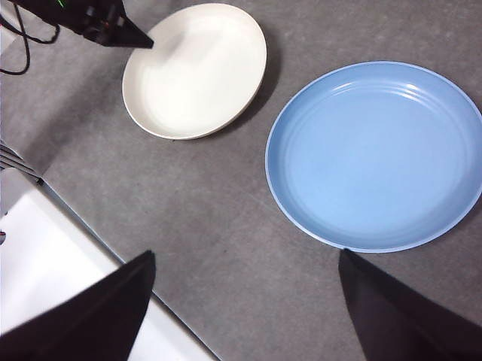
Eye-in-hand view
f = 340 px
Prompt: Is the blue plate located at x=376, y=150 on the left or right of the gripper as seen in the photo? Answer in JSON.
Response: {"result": "right"}

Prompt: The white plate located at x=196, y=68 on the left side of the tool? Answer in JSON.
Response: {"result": true}

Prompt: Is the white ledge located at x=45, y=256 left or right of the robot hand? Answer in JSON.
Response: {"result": "left"}

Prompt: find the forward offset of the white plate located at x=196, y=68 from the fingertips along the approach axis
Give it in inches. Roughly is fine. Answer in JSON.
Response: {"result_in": 15}

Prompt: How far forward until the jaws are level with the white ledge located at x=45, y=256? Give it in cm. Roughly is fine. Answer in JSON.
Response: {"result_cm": 26}

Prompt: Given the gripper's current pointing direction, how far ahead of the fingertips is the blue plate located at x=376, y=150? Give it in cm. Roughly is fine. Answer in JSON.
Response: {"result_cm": 23}

